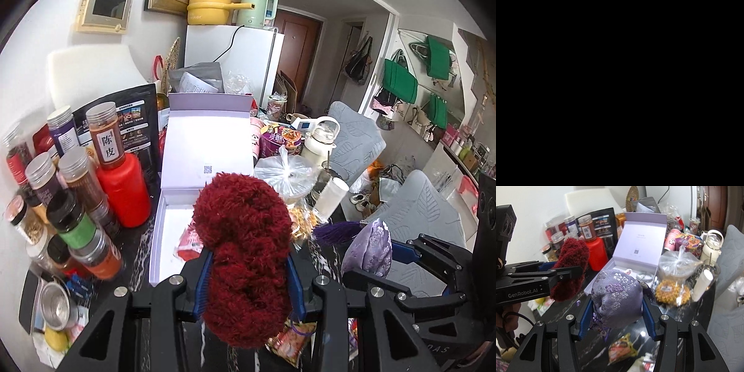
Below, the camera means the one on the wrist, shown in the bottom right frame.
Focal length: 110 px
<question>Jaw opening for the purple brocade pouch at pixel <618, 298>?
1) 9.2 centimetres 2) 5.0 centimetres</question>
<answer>2</answer>
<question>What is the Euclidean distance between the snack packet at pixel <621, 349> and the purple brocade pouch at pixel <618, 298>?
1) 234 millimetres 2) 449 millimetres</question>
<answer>1</answer>
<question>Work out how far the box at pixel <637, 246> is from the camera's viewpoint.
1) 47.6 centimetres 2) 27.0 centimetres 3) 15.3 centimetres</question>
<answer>1</answer>
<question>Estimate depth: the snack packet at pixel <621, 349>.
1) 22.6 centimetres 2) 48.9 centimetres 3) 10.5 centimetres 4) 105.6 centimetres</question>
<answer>1</answer>
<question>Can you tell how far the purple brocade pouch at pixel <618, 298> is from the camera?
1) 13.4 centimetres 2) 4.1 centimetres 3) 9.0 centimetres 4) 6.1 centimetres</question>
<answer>3</answer>
